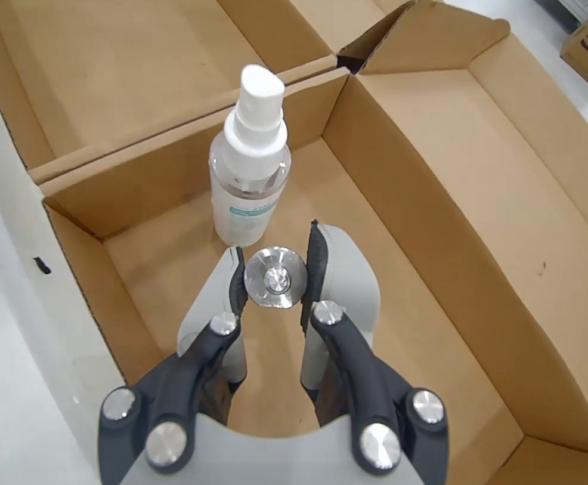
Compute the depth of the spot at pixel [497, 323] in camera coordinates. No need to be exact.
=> 20 centimeters.
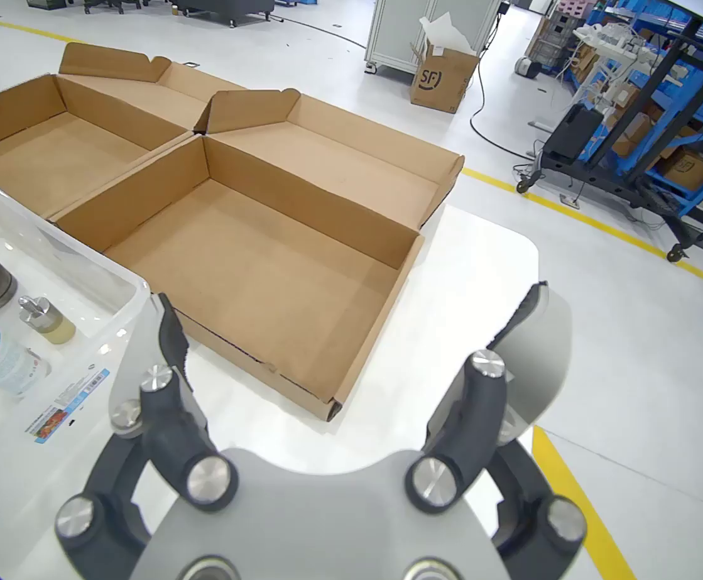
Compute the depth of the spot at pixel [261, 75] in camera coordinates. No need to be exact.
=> 206 centimeters.
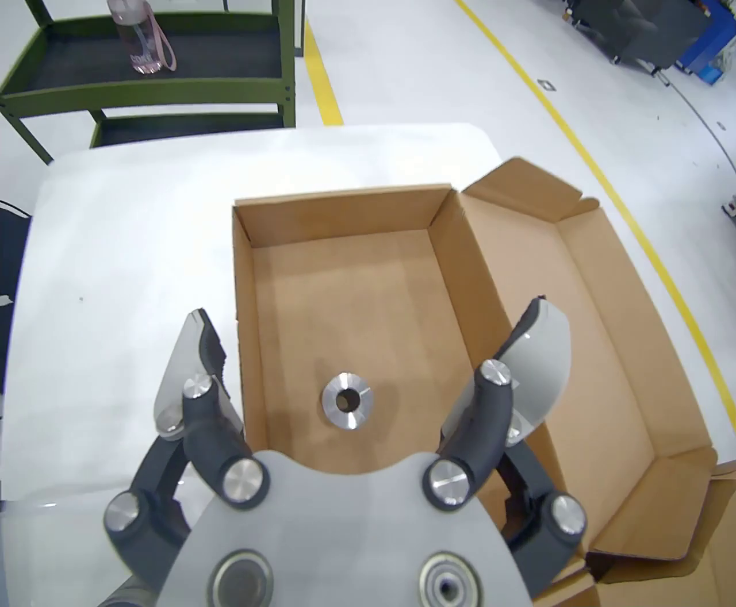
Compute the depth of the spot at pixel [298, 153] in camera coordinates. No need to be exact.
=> 35 centimeters.
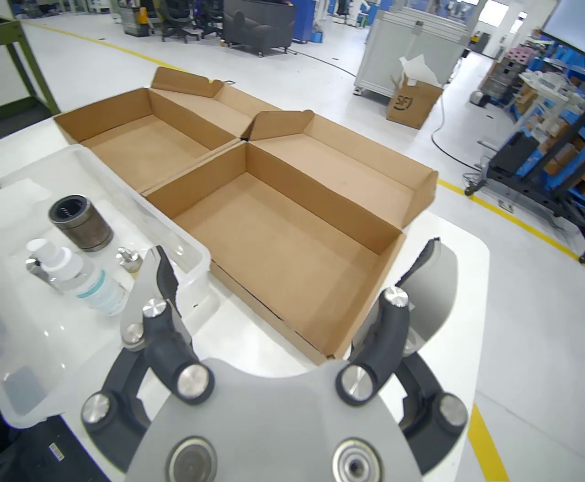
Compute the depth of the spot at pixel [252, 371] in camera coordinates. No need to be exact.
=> 25 centimeters.
